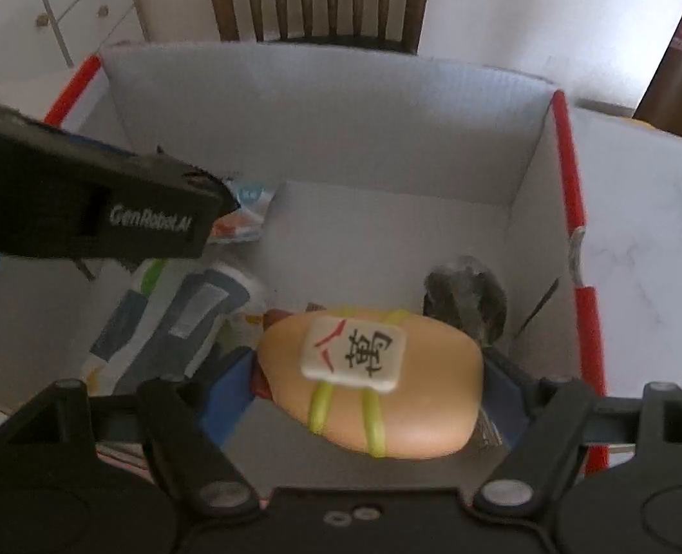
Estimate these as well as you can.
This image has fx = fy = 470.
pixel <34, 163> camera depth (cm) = 7
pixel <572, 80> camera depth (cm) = 102
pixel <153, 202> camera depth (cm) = 10
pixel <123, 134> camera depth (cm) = 30
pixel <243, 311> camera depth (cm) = 23
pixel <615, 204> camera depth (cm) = 32
